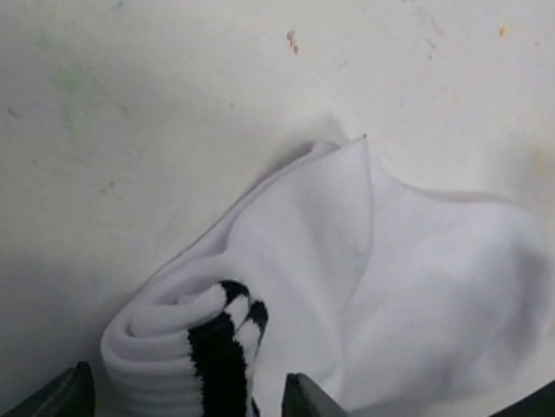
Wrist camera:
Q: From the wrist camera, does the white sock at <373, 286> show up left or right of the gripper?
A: right
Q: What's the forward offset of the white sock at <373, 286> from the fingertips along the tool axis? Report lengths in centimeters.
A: 5.8 cm
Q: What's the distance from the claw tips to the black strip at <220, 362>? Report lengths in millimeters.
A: 13 mm
